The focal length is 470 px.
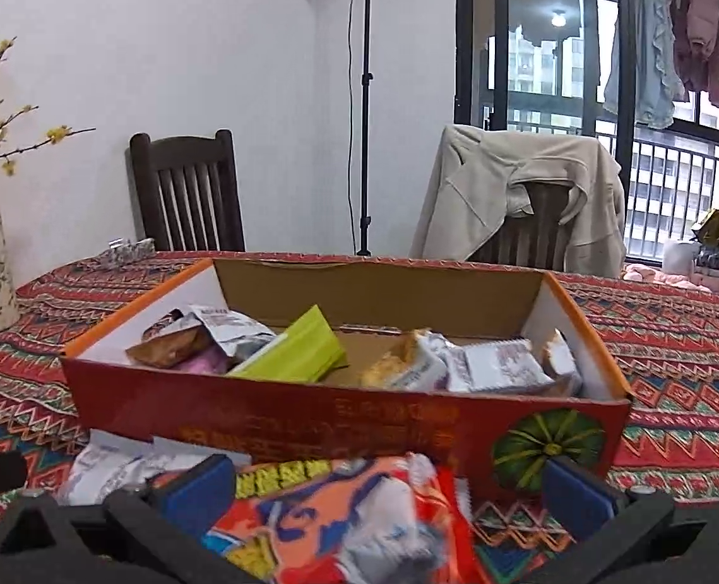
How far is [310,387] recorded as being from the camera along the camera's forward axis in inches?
8.55

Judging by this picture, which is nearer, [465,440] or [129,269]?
[465,440]

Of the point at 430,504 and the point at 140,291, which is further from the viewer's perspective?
the point at 140,291

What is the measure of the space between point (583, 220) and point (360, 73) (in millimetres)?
1037

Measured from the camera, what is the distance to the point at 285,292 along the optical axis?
453 mm

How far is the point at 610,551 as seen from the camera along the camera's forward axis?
58 mm

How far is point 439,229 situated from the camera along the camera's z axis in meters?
1.216

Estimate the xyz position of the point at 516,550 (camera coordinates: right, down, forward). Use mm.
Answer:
(76, 125, 194)

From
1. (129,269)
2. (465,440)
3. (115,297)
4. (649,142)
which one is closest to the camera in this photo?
(465,440)

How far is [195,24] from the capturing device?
1033mm

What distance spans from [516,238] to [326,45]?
1223mm

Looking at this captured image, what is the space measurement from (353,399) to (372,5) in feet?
6.040

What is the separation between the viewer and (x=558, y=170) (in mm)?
1095

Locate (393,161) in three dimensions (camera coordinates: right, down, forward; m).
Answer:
(0.130, -0.525, 1.832)

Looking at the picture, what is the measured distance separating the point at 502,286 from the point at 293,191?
145.3 cm

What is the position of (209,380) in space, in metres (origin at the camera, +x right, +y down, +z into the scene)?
(-0.076, 0.043, 0.226)

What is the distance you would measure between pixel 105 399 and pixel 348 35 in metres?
1.906

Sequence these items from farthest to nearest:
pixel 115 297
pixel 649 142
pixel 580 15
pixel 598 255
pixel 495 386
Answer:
pixel 649 142 > pixel 580 15 > pixel 598 255 > pixel 115 297 > pixel 495 386

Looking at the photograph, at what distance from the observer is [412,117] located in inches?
71.41

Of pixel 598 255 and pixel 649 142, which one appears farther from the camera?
pixel 649 142

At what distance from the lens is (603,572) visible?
5.4 cm

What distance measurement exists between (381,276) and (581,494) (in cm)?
34.4

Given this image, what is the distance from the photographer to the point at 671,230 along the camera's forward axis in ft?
10.567
